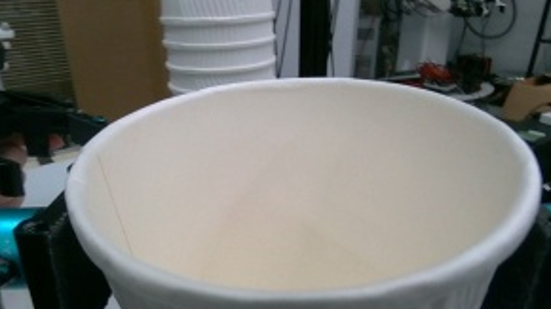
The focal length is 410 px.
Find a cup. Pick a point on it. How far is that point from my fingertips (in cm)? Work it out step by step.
Where the fingertips would meet: pixel (277, 220), depth ≈ 11.2 cm
Cup: pixel (299, 254), depth ≈ 12.0 cm
Forward = object depth - fingertip depth = 12.0 - 11.2 = 0.8 cm
Right of the fingertips ≈ 0.7 cm
Down from the fingertips ≈ 1.0 cm
Straight-line distance = √(forward² + right² + down²) = √(0.8² + 0.7² + 1.0²) = 1.5 cm
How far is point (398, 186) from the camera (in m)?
0.103
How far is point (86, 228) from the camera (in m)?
0.061
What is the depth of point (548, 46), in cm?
279.5
